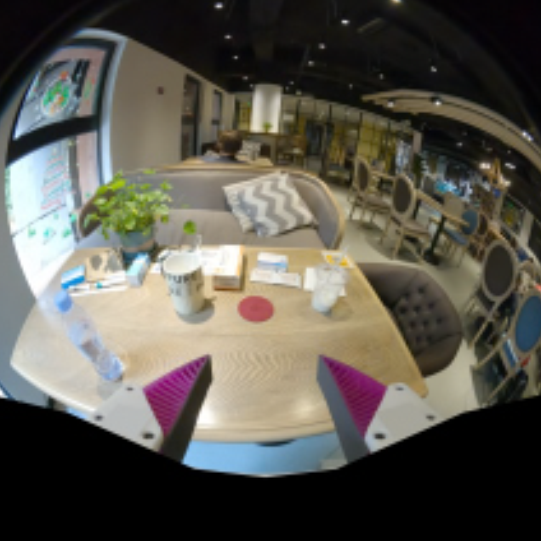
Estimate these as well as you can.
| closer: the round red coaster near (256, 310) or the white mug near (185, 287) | white mug |
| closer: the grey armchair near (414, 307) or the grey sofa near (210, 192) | grey armchair |
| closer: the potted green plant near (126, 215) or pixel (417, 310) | potted green plant near (126, 215) |
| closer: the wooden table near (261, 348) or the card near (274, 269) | wooden table |
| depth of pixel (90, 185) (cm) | 134.9 |
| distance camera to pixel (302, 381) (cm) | 40.0 |
